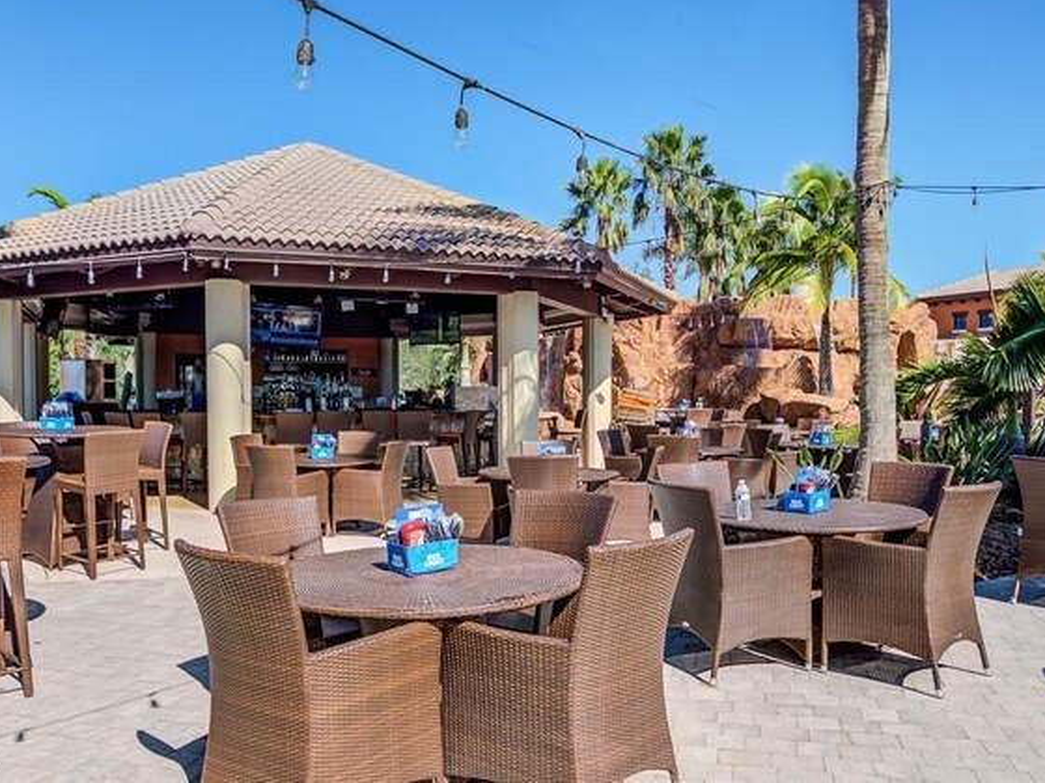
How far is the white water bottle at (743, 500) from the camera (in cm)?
426.2
